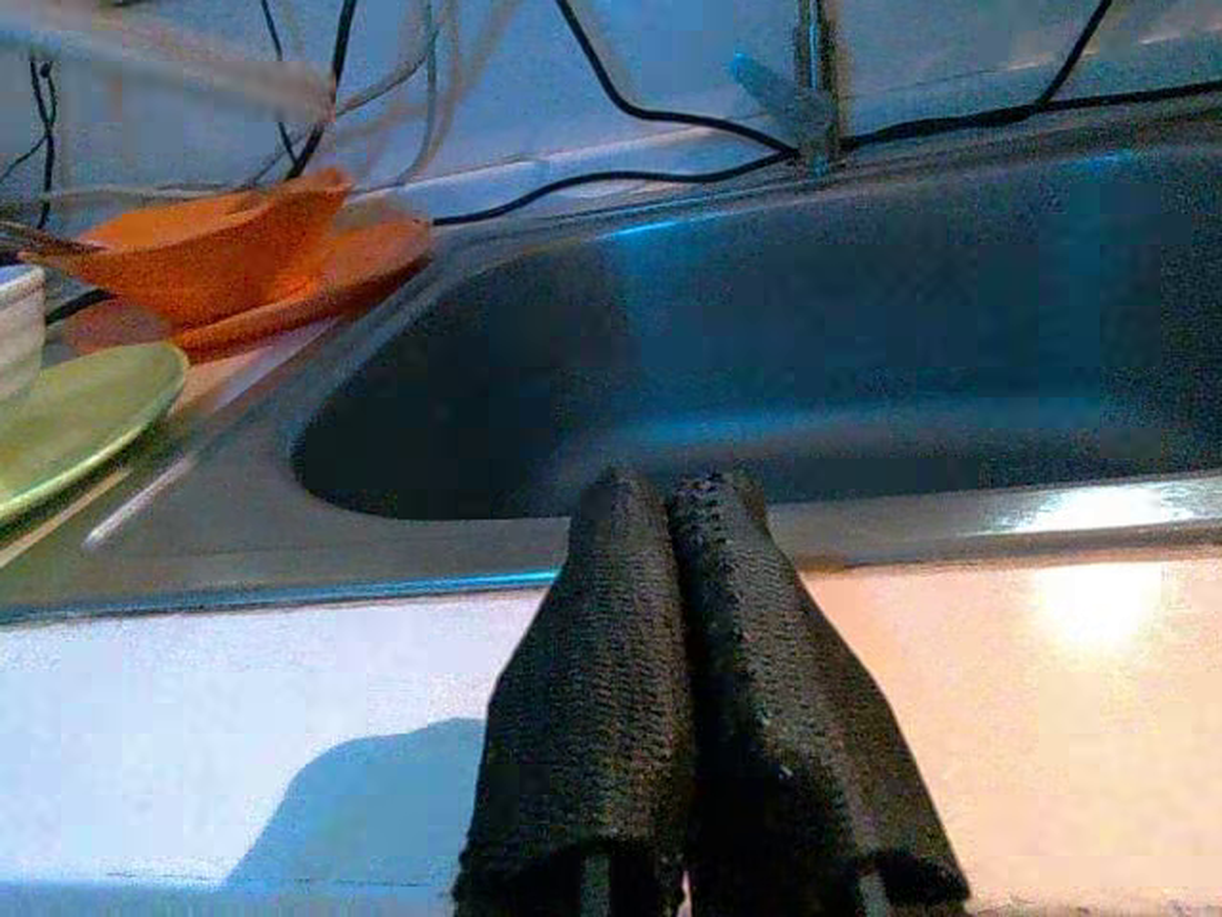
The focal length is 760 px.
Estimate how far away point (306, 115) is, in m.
0.545
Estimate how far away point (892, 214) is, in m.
0.451
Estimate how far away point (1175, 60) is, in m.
0.469
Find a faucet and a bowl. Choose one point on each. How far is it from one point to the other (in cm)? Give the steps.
Faucet: pixel (799, 104), depth: about 44.9 cm
Bowl: pixel (23, 329), depth: about 25.8 cm
Difference across the image: about 35.2 cm
Depth difference = 44.9 - 25.8 = 19.1 cm
Straight-line distance = sqrt(difference across the image^2 + depth difference^2) = sqrt(35.2^2 + 19.1^2) = 40.0 cm
